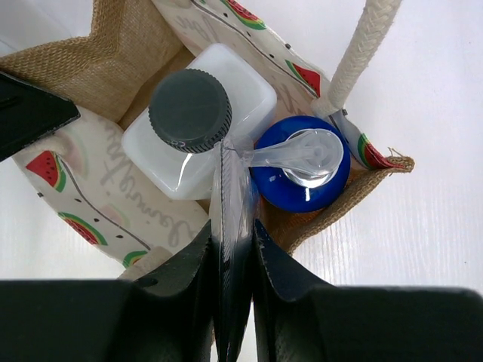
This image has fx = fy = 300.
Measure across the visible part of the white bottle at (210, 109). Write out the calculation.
Actual size ≈ 7.3 cm
Opposite edges: (151, 180), (247, 65)
Size in the image = √((247 − 151)² + (180 − 65)²) = 150 px
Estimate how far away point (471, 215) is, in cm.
28.3
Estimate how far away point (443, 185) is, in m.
0.286
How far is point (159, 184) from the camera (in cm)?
14.2
